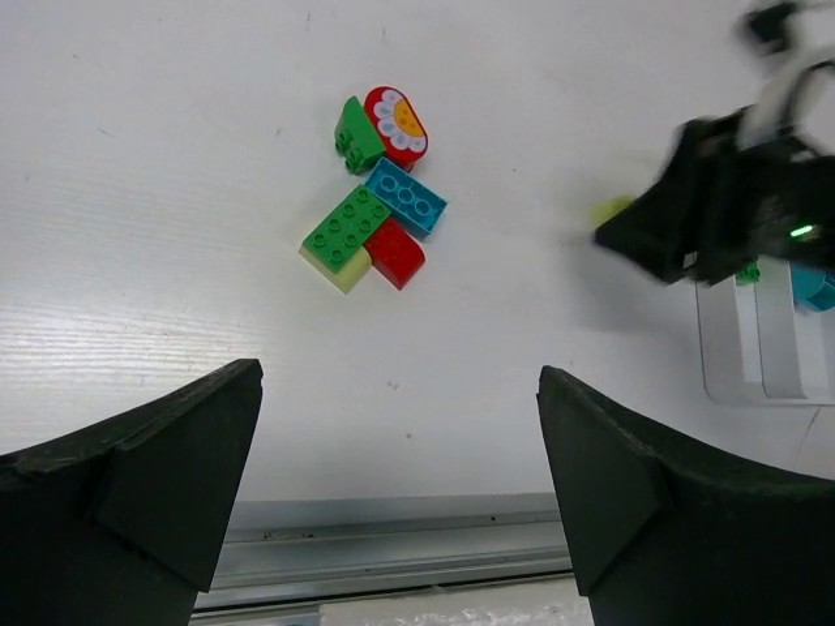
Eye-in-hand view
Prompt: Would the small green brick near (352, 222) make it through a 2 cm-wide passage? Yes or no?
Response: No

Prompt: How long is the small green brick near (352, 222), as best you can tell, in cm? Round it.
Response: 6 cm

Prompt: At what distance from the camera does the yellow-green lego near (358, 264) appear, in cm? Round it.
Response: 38 cm

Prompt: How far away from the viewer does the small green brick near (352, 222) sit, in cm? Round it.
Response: 37 cm

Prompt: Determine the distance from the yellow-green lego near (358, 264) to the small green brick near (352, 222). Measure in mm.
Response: 31 mm

